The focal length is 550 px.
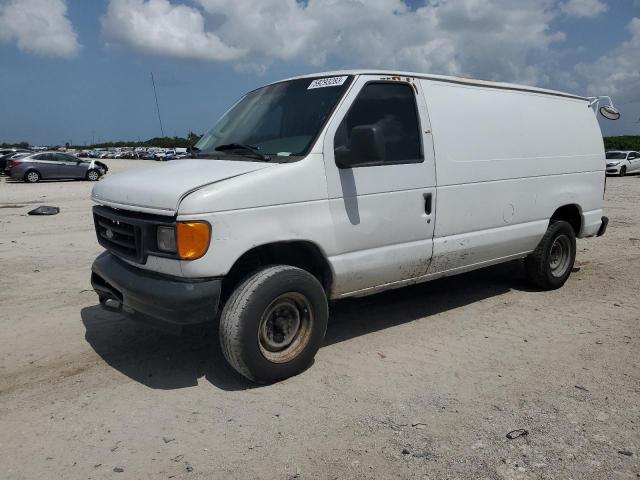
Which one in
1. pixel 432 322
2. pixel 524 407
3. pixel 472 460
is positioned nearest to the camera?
pixel 472 460

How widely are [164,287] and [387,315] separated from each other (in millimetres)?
2632

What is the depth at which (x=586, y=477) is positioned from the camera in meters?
2.90

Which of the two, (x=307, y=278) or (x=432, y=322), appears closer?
(x=307, y=278)

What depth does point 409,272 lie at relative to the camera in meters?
4.77

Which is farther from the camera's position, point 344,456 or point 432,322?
point 432,322

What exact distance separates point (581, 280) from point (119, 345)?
5519 millimetres

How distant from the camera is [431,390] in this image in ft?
12.8

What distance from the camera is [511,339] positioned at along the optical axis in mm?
4918

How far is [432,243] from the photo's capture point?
190 inches

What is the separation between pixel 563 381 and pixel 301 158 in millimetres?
2519

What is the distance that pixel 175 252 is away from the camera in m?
3.58

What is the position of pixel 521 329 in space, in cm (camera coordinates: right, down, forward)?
(190, 84, 518)

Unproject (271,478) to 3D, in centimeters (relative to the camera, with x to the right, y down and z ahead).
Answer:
(-26, 127, 293)

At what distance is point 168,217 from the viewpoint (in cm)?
361

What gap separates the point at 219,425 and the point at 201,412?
0.23 m

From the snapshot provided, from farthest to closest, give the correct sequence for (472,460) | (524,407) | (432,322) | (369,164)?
(432,322) → (369,164) → (524,407) → (472,460)

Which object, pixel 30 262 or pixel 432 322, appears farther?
pixel 30 262

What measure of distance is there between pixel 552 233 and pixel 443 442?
12.2 feet

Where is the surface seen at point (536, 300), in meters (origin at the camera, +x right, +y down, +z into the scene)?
(2.41, 0.67, 6.12)

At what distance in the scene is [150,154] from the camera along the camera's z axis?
256 ft

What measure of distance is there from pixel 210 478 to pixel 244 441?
0.38 meters

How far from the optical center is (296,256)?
171 inches
